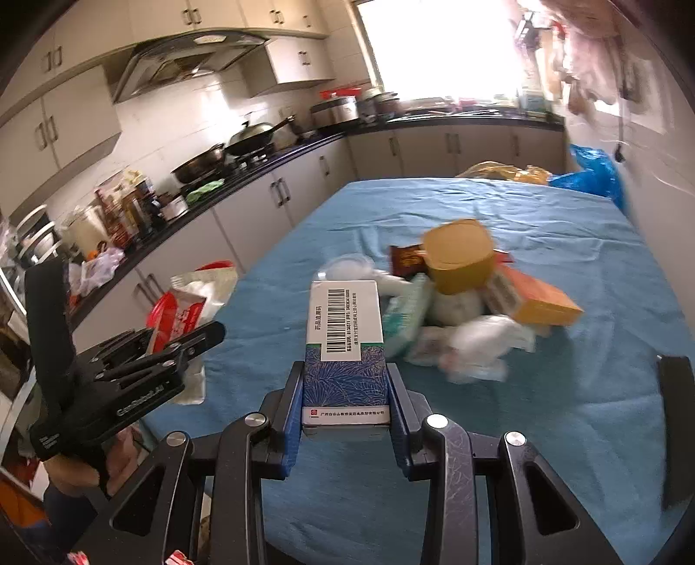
In the actual world, point 165,197 is how far from point 441,175? Roughly is fine. Don't use digits.
Answer: one hundred fifty-six centimetres
Find out if point 505,125 is farther than 63 centimetres from the camera
Answer: yep
Give an estimate of the distance between point 523,310 and point 122,328. Roughly is fine. Don't use digits.
Answer: one hundred four centimetres
